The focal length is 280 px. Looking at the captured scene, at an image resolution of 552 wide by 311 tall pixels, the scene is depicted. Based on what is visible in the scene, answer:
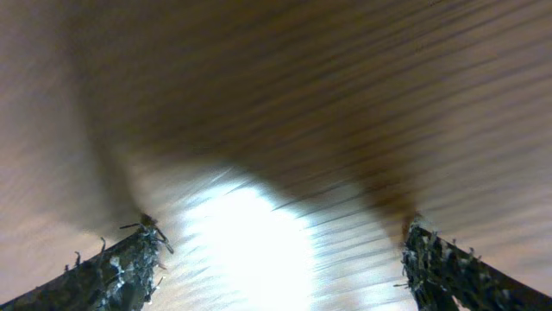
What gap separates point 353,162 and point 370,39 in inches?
1.40

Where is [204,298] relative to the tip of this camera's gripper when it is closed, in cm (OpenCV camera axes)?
(-2.6, 2.1, 1.3)

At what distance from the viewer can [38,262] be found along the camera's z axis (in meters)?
0.099

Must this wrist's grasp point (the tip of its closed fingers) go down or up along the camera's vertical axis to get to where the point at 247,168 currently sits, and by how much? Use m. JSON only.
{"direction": "up", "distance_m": 0.031}

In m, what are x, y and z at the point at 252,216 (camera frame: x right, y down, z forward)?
(-0.007, 0.021, 0.094)

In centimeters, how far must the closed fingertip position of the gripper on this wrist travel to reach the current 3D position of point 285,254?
0.7

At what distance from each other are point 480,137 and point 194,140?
8.7 cm

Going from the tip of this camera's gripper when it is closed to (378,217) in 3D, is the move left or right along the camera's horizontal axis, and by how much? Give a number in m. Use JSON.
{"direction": "right", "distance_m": 0.036}

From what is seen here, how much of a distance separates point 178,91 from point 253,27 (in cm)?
2.6

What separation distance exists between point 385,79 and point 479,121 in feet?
0.106

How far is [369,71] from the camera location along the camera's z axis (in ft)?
0.249

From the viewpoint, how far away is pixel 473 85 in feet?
0.256

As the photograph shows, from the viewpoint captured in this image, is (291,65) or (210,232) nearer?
(291,65)

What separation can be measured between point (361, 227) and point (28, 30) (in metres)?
0.111

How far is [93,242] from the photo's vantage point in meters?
0.097

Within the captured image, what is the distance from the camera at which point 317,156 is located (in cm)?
8.6

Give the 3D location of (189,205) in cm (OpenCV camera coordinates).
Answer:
(-2.8, 1.7, 9.1)

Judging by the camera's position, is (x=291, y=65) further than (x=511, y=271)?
No

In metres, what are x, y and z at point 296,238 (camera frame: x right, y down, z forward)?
(0.008, 0.030, 0.098)

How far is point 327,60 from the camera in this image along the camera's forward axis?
2.94 inches

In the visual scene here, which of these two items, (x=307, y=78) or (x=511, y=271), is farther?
(x=511, y=271)

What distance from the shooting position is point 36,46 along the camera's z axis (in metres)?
0.072

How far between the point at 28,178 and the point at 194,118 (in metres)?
0.057

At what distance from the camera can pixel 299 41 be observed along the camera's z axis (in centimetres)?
7.3

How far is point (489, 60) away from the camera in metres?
0.076
